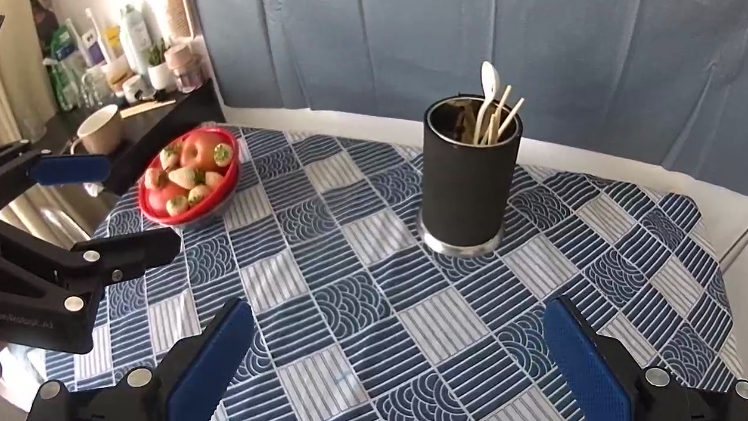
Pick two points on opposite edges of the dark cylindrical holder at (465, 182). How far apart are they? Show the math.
Real size ≈ 9.5 cm
Opposite edges: (423, 173), (511, 178)
Size in the image = √((511 − 423)² + (178 − 173)²) = 88 px
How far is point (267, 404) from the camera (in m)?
0.314
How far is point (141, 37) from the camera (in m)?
0.644
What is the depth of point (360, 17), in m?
0.530
